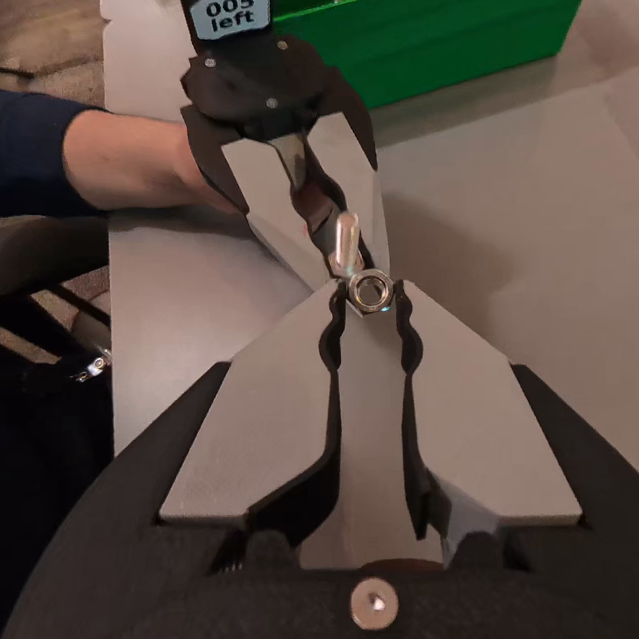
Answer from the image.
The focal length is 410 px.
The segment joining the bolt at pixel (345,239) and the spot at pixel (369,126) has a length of 3.3in.
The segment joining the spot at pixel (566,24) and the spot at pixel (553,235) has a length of 8.2in.
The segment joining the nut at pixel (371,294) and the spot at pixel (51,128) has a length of 12.8in.
